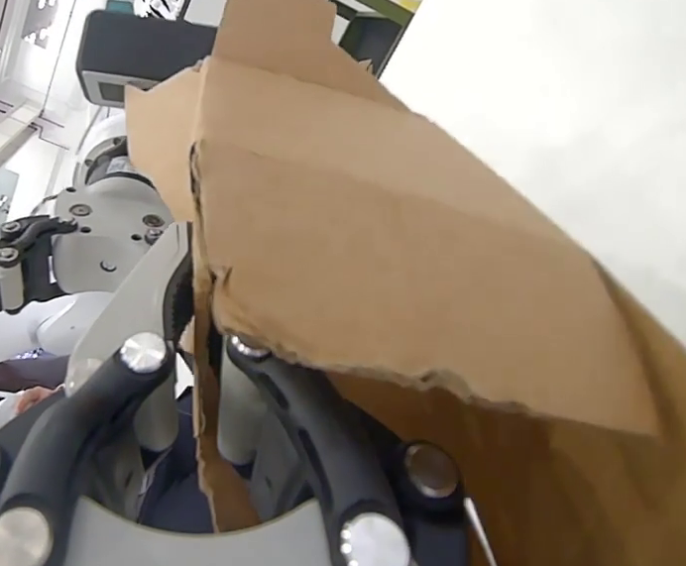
[INFO] the spot at pixel (665,188)/the spot at pixel (17,284) closer to camera: The spot at pixel (17,284).
[INFO] nearer of the spot at pixel (401,265) and the spot at pixel (76,414): The spot at pixel (76,414).
[INFO] nearest to cam (the spot at pixel (164,396)|the spot at pixel (267,43)): The spot at pixel (164,396).
[INFO] Euclidean the spot at pixel (17,284)–the spot at pixel (267,43): 16.4 centimeters.
[INFO] depth of the spot at pixel (523,383): 8.8 centimeters.
